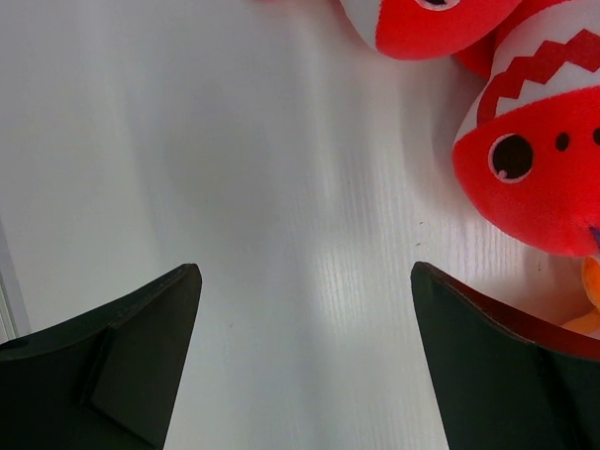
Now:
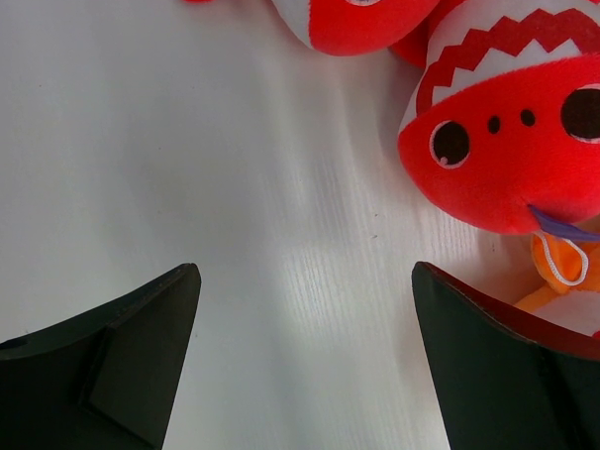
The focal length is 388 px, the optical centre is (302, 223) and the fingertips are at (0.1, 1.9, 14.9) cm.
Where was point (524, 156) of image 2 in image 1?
[593, 177]
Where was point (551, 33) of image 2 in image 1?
out of view
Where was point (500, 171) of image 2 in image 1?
[564, 190]
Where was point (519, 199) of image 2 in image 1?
[581, 221]
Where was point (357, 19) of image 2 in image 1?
[428, 23]
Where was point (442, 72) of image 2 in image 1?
[509, 84]
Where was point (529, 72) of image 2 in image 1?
out of view
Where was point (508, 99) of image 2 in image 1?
[581, 116]
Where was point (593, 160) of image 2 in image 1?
out of view
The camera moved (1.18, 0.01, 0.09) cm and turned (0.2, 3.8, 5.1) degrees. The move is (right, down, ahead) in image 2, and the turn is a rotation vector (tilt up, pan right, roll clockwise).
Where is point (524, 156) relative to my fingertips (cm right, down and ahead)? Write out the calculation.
Same point in image 1: (593, 177)
Lens distortion: small
With the camera's turn undone = (593, 177) rotated by (-0.2, -3.8, -5.1) degrees = (550, 157)
Shift in x = 550 - 524 = 26 px
Pixels from centre = 550 - 302 = 248 px
Depth = (focal length * move right - pixels from centre * move ahead) / shift = (388 * 1.18 - 248 * 0.09) / 26 = (457.84 - 22.32) / 26 = 435.52 / 26 = 16.8 cm
Right of the camera ≈ 9.8 cm
Down from the camera ≈ -2.9 cm
From the fingertips = (right, down, depth) - fingertips = (9.8, -2.9, 16.8) - (0.1, 1.9, 14.9) = (9.7, -4.8, 1.9) cm
Between the fingers? no
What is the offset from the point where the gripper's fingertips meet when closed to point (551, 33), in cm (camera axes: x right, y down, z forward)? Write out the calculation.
Same point in image 1: out of view, so can't triangulate
Depth by eye ≈ 16.3 cm
Right of the camera ≈ 10.7 cm
Down from the camera ≈ -8.1 cm
From the fingertips = (right, down, depth) - fingertips = (10.7, -8.1, 16.3) - (0.1, 1.9, 14.9) = (10.6, -10.0, 1.4) cm
Between the fingers? no
